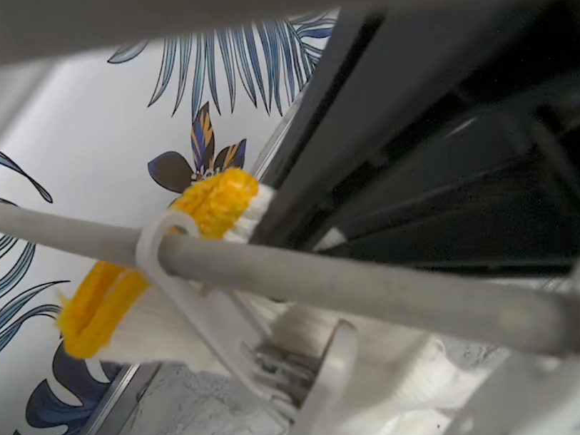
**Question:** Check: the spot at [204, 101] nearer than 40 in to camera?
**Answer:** yep

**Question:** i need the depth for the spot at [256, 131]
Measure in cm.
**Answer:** 50.3 cm

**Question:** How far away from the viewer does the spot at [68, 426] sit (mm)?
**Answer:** 419 mm

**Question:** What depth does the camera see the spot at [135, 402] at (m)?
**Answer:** 0.407 m

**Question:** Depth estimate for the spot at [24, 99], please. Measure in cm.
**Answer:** 30.9 cm

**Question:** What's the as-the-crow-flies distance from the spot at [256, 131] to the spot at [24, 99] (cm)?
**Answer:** 24.2 cm

